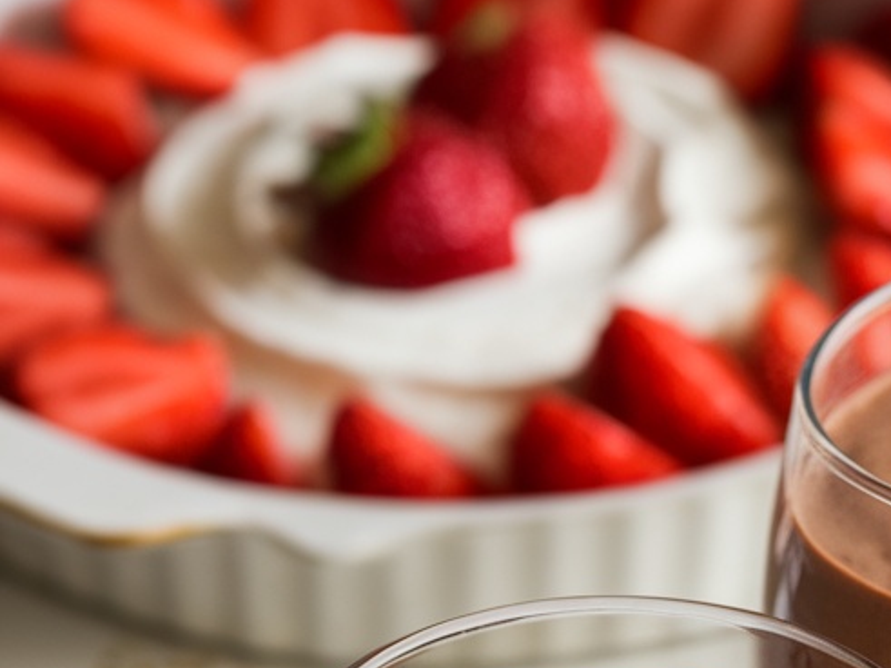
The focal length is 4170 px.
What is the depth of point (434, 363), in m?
0.68
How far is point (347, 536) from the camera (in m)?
0.59
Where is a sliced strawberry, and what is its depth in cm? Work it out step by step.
Location: (129, 391)
Endpoints: (15, 371), (225, 403)
Size in pixels = √((225 - 15)² + (403 - 371)²) = 212 px
Real size ≈ 3.4 cm
Distance from the camera = focal length · real size / size in pixels = 4170 · 3.4 / 212 = 66.9 cm
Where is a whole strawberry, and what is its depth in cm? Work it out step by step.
Location: (412, 202)
Endpoints: (313, 202), (528, 202)
Size in pixels = 528 - 313 = 215 px
Real size ≈ 3.6 cm
Distance from the camera = focal length · real size / size in pixels = 4170 · 3.6 / 215 = 69.8 cm
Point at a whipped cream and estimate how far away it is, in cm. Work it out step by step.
Location: (467, 329)
Endpoints: (113, 267), (802, 218)
Size in pixels = √((802 - 113)² + (267 - 218)²) = 691 px
Real size ≈ 11.7 cm
Distance from the camera = focal length · real size / size in pixels = 4170 · 11.7 / 691 = 70.6 cm
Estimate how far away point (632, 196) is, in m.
0.72
